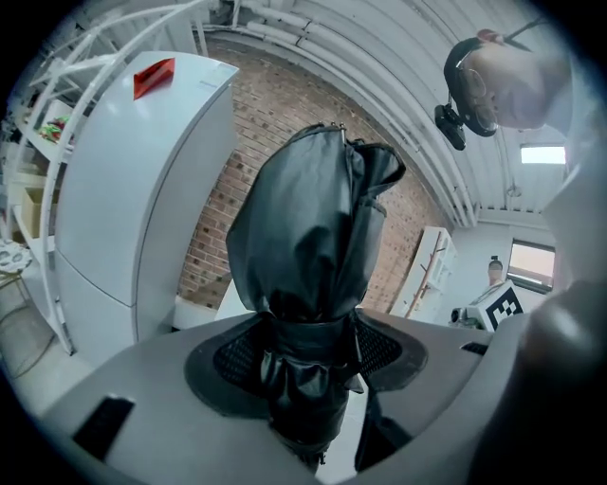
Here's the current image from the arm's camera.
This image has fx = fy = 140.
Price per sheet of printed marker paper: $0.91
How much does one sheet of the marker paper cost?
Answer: $0.91 per sheet
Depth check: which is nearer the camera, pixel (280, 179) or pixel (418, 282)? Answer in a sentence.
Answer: From the camera's viewpoint, the closer of pixel (280, 179) and pixel (418, 282) is pixel (280, 179).
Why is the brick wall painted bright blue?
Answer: The brick wall isn't blue; it's a reddish-brown colour.
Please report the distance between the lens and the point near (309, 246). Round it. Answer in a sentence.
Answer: Measured from the camera, the point near (309, 246) is 7 cm away.
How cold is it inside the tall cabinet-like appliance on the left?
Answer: The photo can't show what the temperature inside it is.
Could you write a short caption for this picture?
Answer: A fisheye view of a black, leathery-looking item in a room with a white ceiling and exposed pipes.
